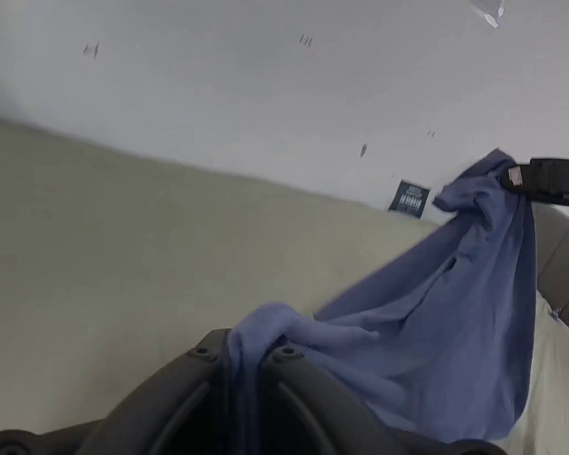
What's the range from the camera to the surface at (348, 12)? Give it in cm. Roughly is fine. Somewhere near 85 centimeters.
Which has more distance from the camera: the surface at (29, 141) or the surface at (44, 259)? I'd go with the surface at (29, 141).
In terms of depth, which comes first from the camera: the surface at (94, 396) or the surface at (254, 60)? I'd say the surface at (94, 396).
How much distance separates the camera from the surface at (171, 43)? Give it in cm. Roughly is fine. The depth is 79 centimeters.
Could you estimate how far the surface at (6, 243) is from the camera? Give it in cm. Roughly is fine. It's roughly 35 centimeters from the lens.
